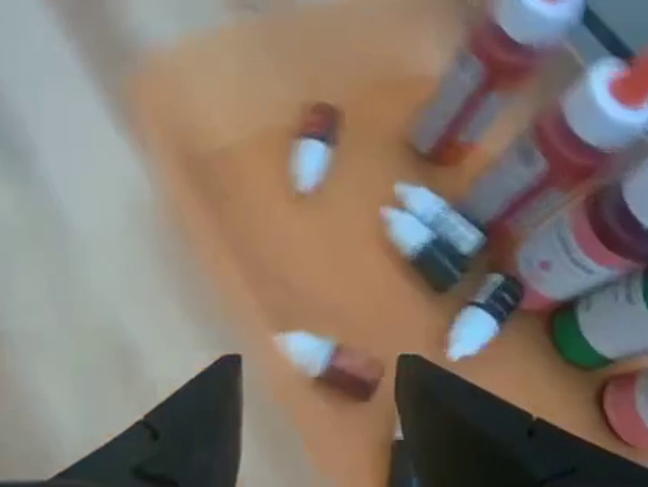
How far would the fingers have to move in a straight line to touch the white cap @ (606, 123)? 14.6 centimeters
How far would the fingers have to move in a straight line to touch the small dark food coloring vial @ (495, 303)? 15.1 centimeters
